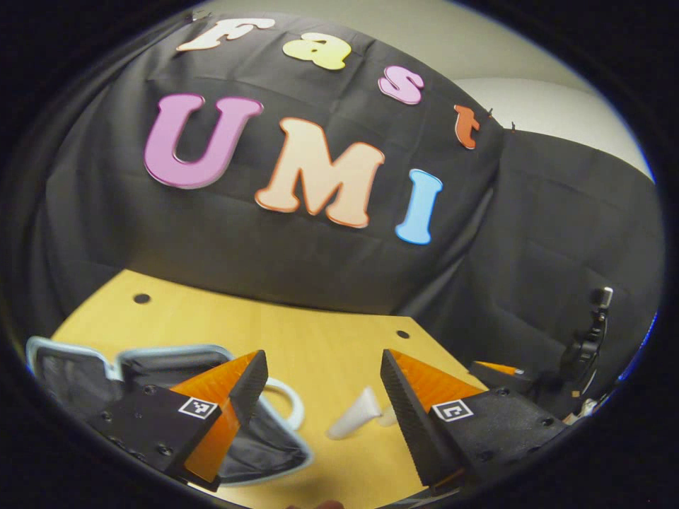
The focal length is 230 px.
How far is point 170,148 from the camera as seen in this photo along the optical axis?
1.323ft

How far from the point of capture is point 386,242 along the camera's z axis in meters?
0.745

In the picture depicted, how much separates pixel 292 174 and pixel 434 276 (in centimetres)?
68.5

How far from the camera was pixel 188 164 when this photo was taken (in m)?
0.444

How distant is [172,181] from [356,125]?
0.558 metres

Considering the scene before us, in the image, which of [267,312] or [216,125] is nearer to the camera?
[216,125]

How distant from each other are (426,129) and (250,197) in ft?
2.242

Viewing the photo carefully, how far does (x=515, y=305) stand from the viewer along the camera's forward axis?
2.334 ft

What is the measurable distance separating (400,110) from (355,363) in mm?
929

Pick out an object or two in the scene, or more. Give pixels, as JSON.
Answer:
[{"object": "white tube", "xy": [358, 417]}]

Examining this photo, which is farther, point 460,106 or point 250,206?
point 460,106

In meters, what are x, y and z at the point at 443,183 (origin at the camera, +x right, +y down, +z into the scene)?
(0.410, -0.316, 0.781)

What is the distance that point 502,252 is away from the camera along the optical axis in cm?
77.0

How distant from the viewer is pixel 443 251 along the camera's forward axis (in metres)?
0.843

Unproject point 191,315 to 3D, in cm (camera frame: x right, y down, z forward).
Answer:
(-38.8, 18.2, 48.3)

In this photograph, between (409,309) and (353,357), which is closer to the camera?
(353,357)

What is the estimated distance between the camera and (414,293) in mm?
877

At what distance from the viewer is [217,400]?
68mm
